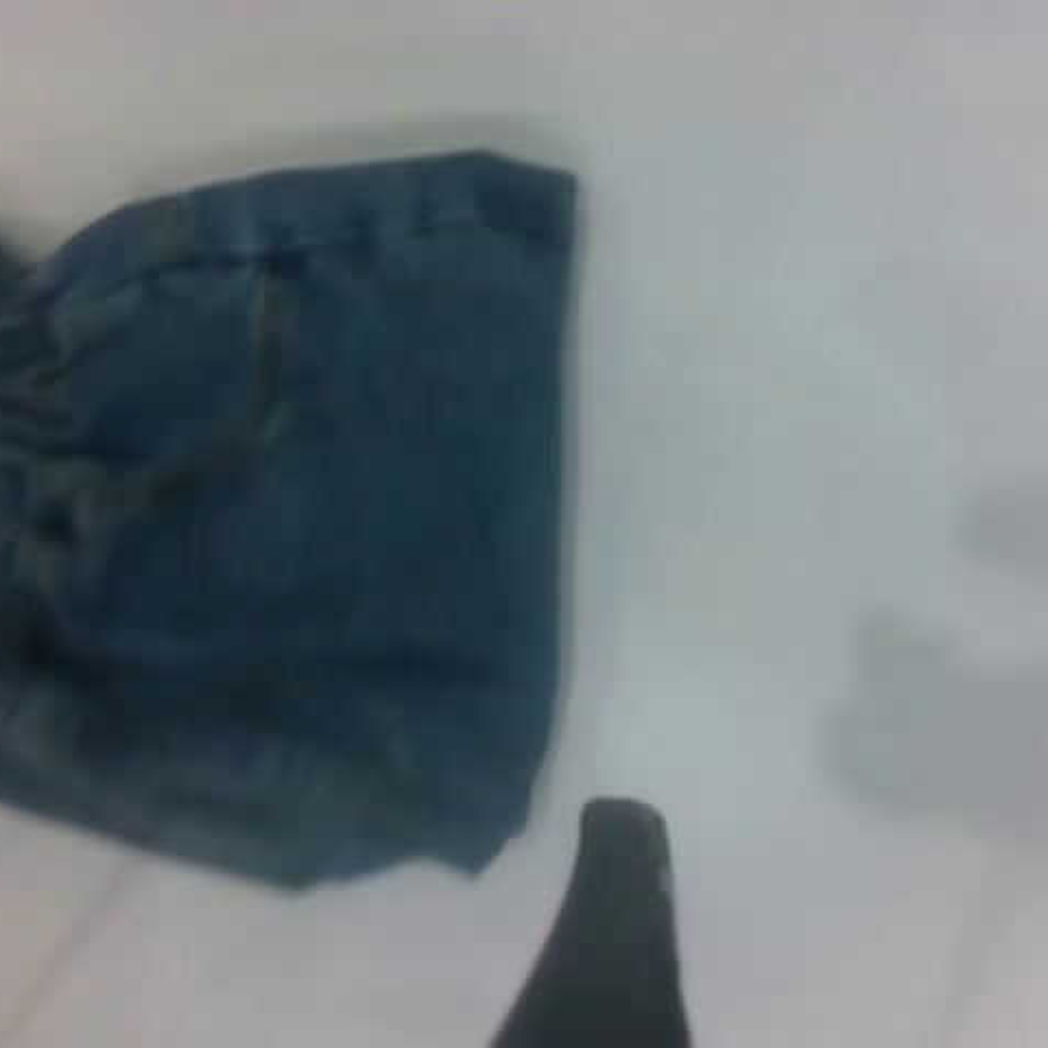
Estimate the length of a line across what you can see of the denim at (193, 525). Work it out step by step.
True size ≈ 24.0 cm
Edges: (182, 857), (206, 187)
Size in pixels = √((206 − 182)² + (857 − 187)²) = 670 px
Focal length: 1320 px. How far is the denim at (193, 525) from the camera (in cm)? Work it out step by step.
Depth = focal length × true size ÷ size in pixels = 1320 × 24.0 ÷ 670 = 47.3 cm
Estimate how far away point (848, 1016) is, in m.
0.445
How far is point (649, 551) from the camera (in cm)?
45.8
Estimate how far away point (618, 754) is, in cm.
46.0
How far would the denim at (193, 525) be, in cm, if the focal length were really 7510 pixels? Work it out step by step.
Depth = focal length × true size ÷ size in pixels = 7510 × 24.0 ÷ 670 = 269.0 cm
